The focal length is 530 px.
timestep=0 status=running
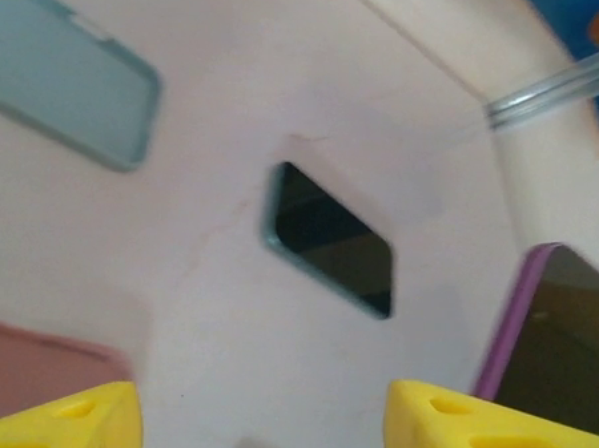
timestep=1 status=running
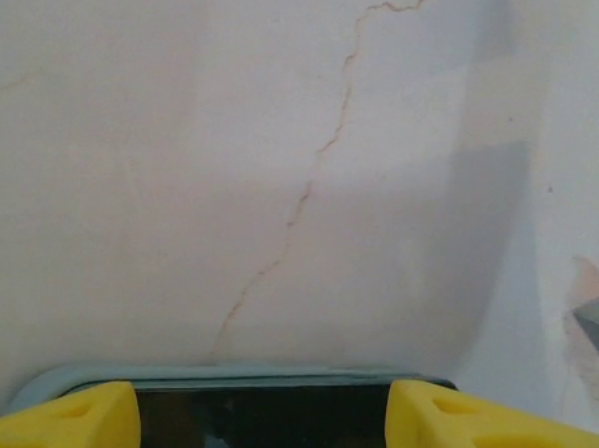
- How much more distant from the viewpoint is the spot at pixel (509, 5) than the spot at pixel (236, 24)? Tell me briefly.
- Estimated 16.4 centimeters.
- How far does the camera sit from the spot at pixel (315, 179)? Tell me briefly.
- Maybe 16.8 centimeters.
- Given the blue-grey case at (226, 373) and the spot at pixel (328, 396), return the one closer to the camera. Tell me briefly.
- The closer one is the blue-grey case at (226, 373).
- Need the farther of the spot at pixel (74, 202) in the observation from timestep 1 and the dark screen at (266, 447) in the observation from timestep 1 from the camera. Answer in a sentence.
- The dark screen at (266, 447) in the observation from timestep 1 lies farther out.
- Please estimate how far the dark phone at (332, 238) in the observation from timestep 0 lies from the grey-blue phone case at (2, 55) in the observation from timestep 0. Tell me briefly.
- Roughly 24.5 centimeters.
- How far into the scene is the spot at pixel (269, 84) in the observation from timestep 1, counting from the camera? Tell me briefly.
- Depth: 15.5 centimeters.
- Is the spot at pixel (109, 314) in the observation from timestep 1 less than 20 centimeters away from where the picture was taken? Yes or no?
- yes
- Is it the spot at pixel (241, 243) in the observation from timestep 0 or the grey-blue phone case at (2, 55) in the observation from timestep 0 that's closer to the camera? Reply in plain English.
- The grey-blue phone case at (2, 55) in the observation from timestep 0, by the look of it.
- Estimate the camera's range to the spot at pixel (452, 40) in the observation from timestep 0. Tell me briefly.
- 69.2 centimeters.
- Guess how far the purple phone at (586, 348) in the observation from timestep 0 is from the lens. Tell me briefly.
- 18.0 centimeters, roughly.
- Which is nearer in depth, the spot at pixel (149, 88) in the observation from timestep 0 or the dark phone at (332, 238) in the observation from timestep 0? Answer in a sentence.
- It's the spot at pixel (149, 88) in the observation from timestep 0.
